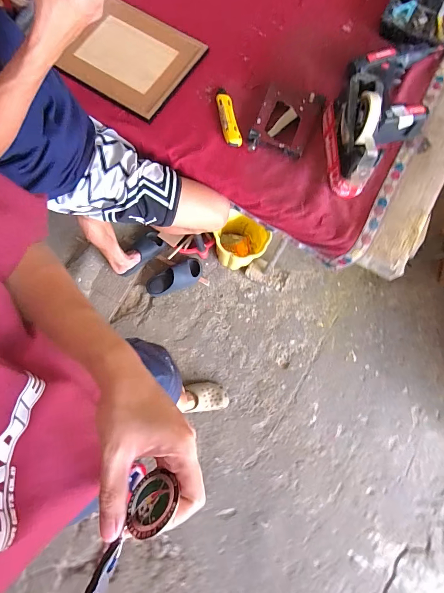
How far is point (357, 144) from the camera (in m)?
0.598
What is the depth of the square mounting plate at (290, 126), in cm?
69.5
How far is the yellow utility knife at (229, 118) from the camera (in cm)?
70.1
